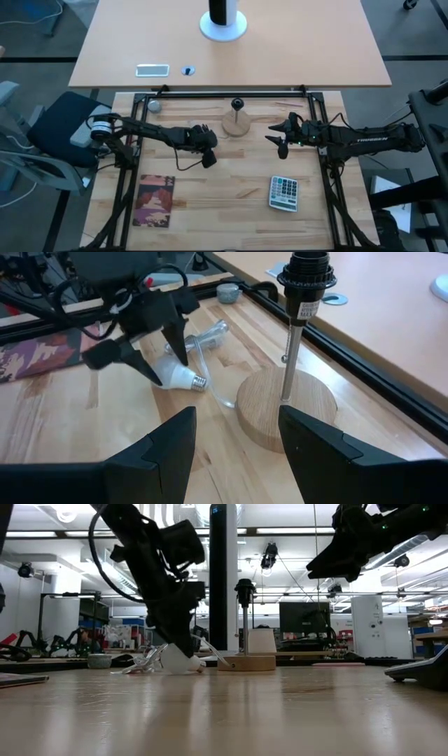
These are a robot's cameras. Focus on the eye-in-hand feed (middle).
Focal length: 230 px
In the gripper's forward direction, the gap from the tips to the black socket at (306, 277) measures 11.6 centimetres.
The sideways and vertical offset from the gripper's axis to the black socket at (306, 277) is 6.0 centimetres right and 6.6 centimetres up.
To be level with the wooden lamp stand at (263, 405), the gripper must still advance 18.6 centimetres.
